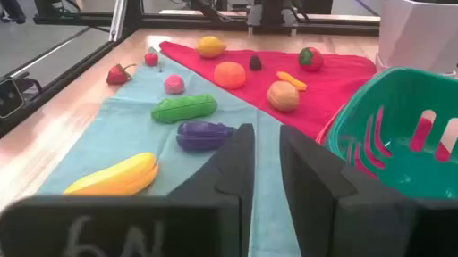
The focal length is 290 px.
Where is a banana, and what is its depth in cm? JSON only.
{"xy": [123, 178], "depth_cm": 27.0}
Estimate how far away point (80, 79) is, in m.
0.509
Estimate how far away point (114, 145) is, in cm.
35.2
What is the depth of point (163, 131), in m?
0.377
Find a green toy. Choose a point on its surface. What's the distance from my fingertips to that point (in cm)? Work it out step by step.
Where the fingertips would meet: pixel (265, 146), depth ≈ 10.9 cm
Green toy: pixel (175, 110), depth ≈ 38.6 cm
Ahead = object depth - fingertip depth = 38.6 - 10.9 = 27.7 cm
Right of the fingertips ≈ -9.2 cm
Down from the fingertips ≈ -0.1 cm
Distance = sqrt(ahead^2 + right^2 + down^2) = sqrt(27.7^2 + (-9.2)^2 + (-0.1)^2) = 29.2 cm
